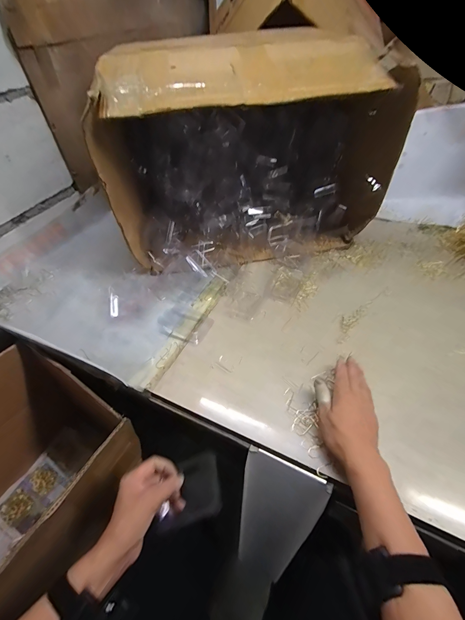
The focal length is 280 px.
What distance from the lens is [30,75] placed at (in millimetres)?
614

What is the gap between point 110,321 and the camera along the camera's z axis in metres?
0.576

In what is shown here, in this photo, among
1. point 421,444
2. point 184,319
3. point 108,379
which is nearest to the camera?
point 421,444

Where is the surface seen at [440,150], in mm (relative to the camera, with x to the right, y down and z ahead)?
(581, -446, 783)

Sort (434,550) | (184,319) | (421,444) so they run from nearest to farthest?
(421,444) → (184,319) → (434,550)

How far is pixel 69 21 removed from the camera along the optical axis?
2.086 feet

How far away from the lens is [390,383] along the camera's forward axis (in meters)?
0.461

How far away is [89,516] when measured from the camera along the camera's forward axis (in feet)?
1.466

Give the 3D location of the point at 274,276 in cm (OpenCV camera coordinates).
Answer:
(9.8, -7.8, 65.4)

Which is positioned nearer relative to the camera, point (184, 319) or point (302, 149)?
point (184, 319)

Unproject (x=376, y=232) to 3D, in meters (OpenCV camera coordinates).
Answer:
(0.392, -0.212, 0.763)

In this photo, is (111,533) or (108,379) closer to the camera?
(111,533)

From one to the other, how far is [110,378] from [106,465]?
13.7 centimetres

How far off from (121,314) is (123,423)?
0.749ft

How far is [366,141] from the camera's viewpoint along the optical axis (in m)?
0.593

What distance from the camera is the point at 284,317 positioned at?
57.1 centimetres

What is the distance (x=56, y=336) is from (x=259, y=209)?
0.541m

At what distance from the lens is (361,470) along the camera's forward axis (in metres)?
0.331

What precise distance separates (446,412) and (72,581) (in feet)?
1.746

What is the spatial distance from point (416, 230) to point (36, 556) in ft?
3.349

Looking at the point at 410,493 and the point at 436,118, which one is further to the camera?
the point at 436,118

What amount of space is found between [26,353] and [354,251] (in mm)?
804

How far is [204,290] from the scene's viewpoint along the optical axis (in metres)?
0.643
